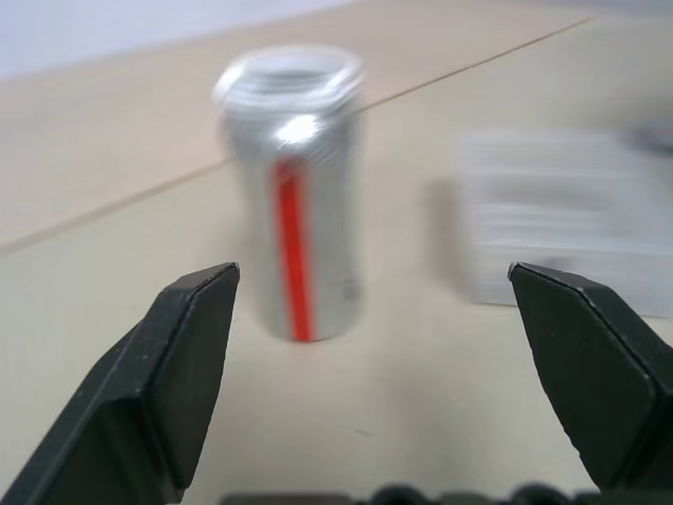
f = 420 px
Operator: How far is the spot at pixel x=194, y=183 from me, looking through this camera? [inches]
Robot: 11.5 in.
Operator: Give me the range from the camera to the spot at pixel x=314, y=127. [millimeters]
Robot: 137 mm.
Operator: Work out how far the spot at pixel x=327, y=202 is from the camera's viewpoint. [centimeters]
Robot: 15.2 cm.
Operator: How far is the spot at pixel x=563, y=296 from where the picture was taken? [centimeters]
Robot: 8.0 cm.
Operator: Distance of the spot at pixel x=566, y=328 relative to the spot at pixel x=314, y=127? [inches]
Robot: 3.8 in.
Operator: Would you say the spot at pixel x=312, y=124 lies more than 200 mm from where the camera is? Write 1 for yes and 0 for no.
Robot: 0
